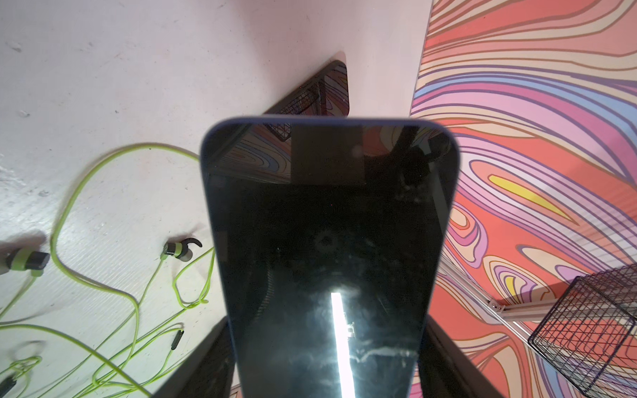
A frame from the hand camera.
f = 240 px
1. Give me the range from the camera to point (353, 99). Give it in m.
About 0.295 m.
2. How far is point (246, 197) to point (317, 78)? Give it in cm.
About 19.0 cm.
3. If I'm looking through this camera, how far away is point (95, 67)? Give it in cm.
About 12.4 cm.
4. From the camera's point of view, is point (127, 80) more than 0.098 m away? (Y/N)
Y.
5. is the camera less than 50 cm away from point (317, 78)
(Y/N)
Y.
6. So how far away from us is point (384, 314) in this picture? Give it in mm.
About 83 mm.
